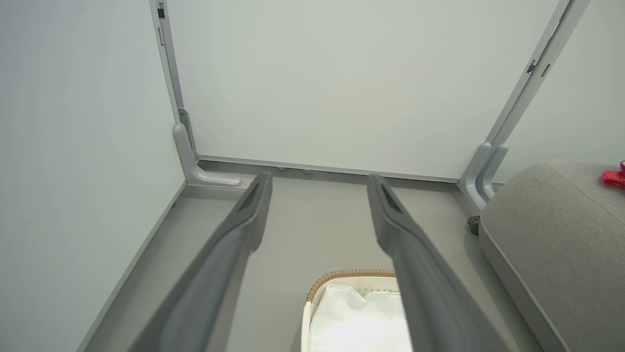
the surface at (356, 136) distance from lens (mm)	766
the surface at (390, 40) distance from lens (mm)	608
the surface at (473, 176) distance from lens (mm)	844
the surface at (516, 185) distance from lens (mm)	564
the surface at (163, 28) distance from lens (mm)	569
